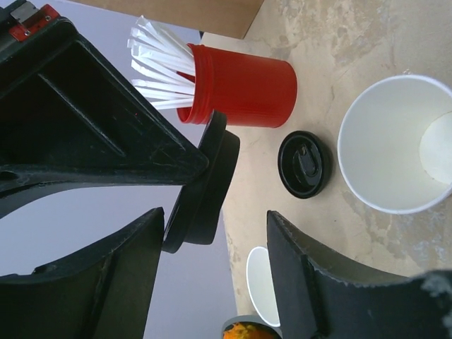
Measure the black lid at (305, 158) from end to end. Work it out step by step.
Actual span ~ 8.5 cm
Edge pixels: (305, 131), (305, 198)
Span in the image = 198 - 131 = 67 px
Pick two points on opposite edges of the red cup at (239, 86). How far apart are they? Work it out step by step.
Actual span ~ 9.6 cm
Edge pixels: (233, 124), (245, 54)
Span in the image = sqrt((245 - 233)**2 + (124 - 54)**2) = 71 px
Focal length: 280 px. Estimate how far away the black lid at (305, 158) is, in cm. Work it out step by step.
Distance from the camera = focal length * actual span / span in the image = 280 * 8.5 / 67 = 35.5 cm
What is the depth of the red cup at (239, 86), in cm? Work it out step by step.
Distance from the camera = focal length * actual span / span in the image = 280 * 9.6 / 71 = 37.9 cm
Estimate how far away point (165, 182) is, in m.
0.123
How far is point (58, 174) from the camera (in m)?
0.115
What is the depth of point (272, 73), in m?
0.381
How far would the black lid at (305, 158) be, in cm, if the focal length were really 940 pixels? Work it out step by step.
Distance from the camera = focal length * actual span / span in the image = 940 * 8.5 / 67 = 119.3 cm
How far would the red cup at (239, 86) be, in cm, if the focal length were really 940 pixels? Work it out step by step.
Distance from the camera = focal length * actual span / span in the image = 940 * 9.6 / 71 = 127.1 cm
